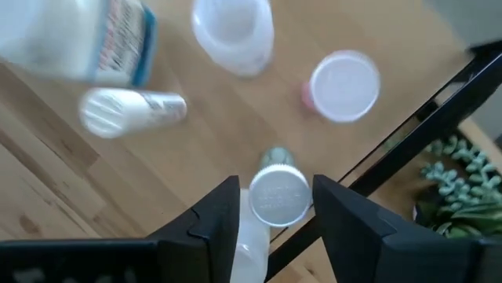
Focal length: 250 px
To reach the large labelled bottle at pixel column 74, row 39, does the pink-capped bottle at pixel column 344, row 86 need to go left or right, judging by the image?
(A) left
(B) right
(A)
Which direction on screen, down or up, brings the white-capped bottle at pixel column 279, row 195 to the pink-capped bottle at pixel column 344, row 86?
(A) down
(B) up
(B)
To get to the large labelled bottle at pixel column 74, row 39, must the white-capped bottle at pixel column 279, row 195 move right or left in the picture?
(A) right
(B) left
(B)
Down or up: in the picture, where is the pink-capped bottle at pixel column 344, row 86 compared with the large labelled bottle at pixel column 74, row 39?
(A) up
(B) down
(B)
